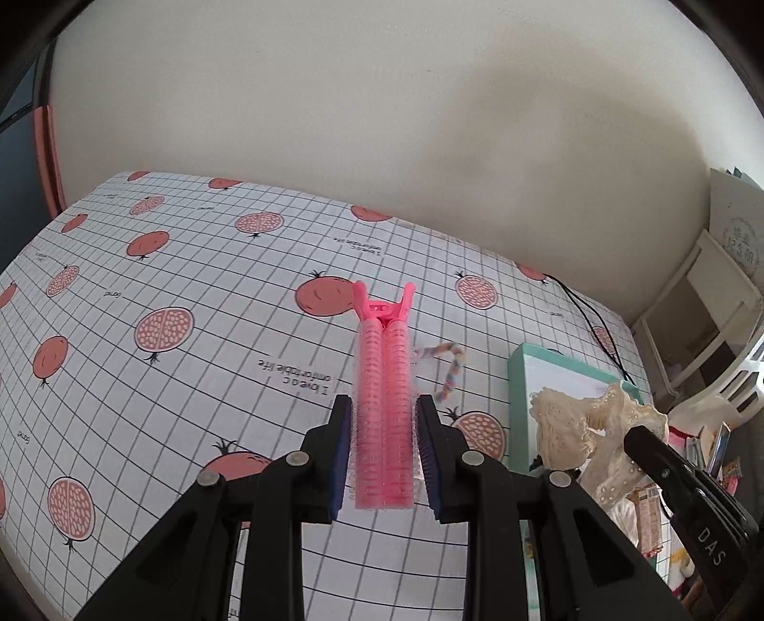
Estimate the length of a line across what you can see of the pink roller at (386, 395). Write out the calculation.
Real size ~ 2.2 cm
Endpoints: (356, 395), (412, 395)
Size in pixels = 412 - 356 = 56 px
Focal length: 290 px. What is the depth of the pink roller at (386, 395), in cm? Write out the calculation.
Distance from the camera = focal length * real size / size in pixels = 290 * 2.2 / 56 = 11.4 cm
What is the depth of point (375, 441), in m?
0.102
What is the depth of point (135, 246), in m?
0.302
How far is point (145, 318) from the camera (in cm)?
24.0
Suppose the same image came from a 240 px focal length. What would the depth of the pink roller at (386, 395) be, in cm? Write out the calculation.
Distance from the camera = focal length * real size / size in pixels = 240 * 2.2 / 56 = 9.4 cm
